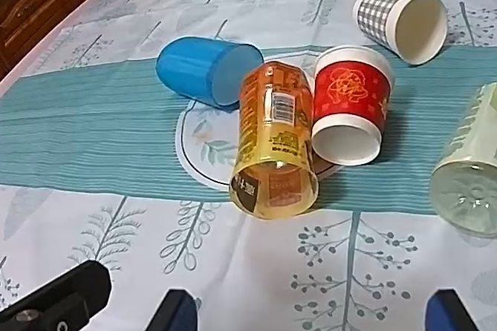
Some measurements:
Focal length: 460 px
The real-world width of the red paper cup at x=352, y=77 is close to 56 millimeters.
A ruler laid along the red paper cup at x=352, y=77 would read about 95 millimeters.
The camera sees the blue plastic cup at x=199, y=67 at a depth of 412 millimeters.
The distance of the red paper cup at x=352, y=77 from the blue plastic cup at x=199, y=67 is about 154 millimeters.
